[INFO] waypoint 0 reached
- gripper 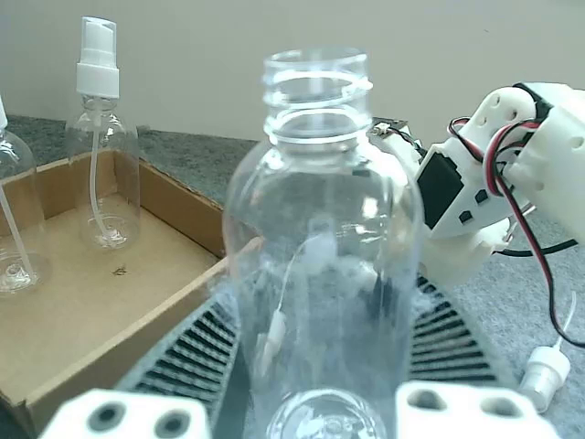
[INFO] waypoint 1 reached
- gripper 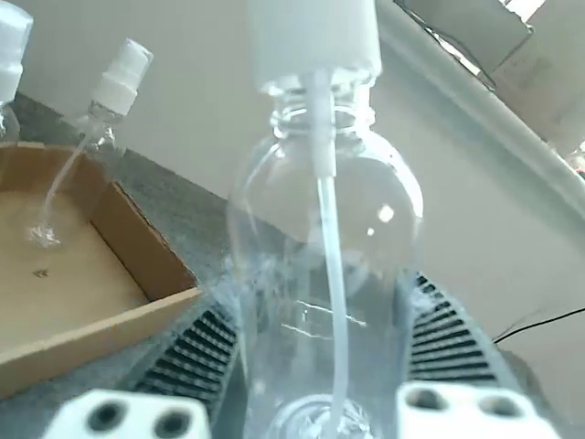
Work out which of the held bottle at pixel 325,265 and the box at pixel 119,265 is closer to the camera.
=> the held bottle
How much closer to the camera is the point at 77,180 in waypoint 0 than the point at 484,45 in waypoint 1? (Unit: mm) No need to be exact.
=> 192 mm
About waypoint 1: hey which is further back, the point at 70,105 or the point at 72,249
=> the point at 70,105
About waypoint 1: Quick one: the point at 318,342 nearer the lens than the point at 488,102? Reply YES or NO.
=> YES
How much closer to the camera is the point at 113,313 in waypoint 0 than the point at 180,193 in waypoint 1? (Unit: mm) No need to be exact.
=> 221 mm
